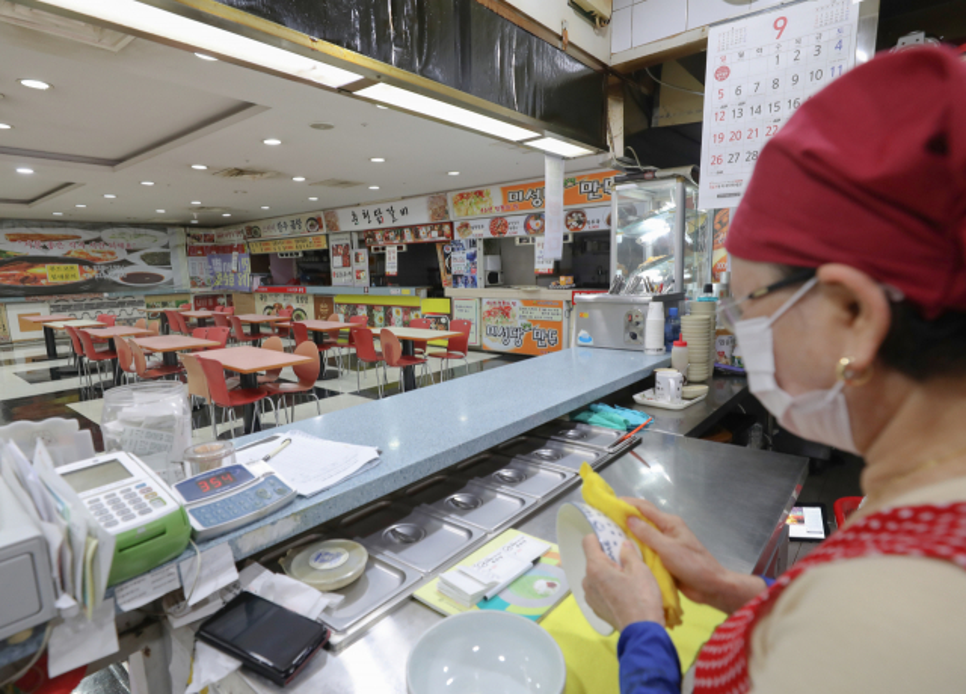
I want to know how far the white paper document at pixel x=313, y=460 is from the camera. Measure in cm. 93.7 centimetres or so.
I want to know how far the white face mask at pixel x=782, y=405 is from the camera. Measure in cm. 48.5 centimetres or so.
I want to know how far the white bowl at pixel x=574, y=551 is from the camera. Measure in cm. 68.1 centimetres or so.
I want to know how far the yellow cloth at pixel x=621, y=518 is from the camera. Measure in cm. 64.4 centimetres or so.
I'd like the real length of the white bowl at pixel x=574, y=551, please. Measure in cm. Best guess, 14.5 centimetres.
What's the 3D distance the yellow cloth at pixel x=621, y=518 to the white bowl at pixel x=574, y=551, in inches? The distance is about 3.0 inches.
